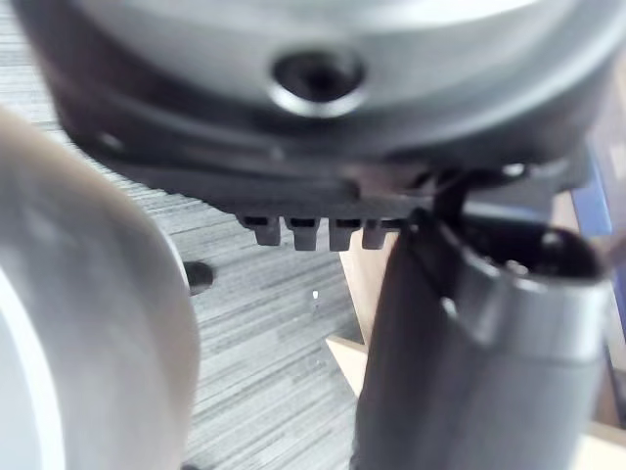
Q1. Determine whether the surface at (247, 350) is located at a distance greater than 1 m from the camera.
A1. No.

